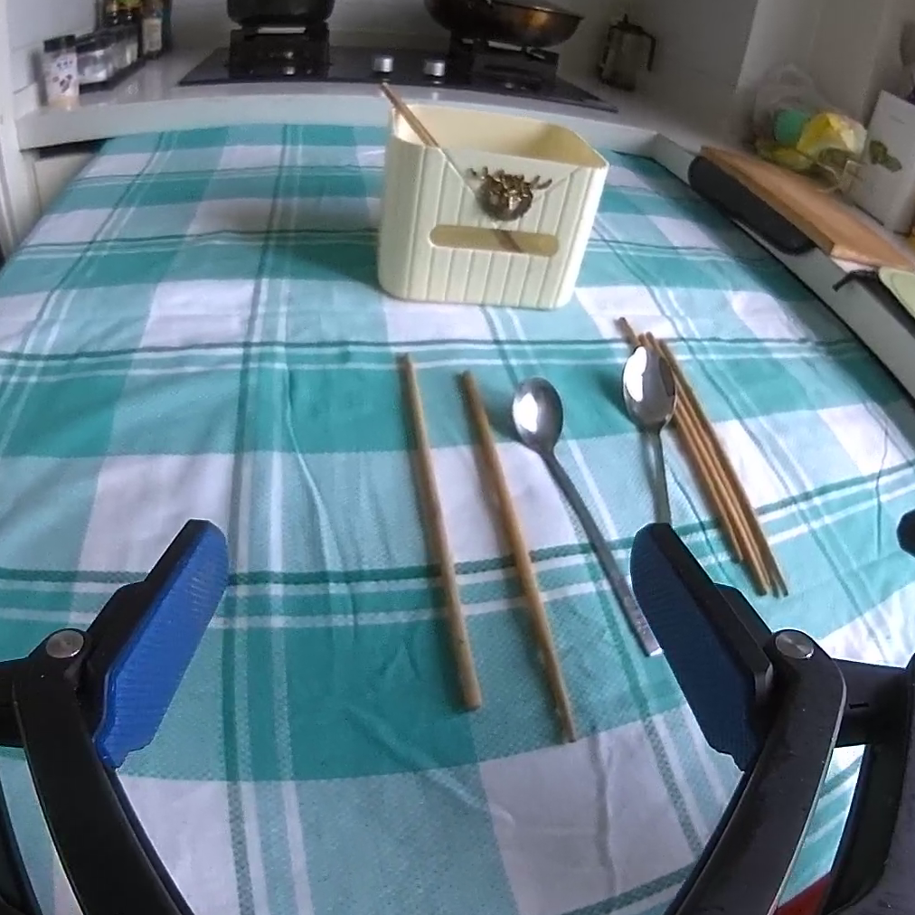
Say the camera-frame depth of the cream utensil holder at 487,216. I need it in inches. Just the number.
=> 15.3
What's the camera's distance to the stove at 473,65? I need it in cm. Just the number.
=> 93.2
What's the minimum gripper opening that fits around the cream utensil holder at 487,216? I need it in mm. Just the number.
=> 157
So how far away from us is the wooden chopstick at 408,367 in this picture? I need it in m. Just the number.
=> 0.367
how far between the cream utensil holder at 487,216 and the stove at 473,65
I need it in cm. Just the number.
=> 72.0
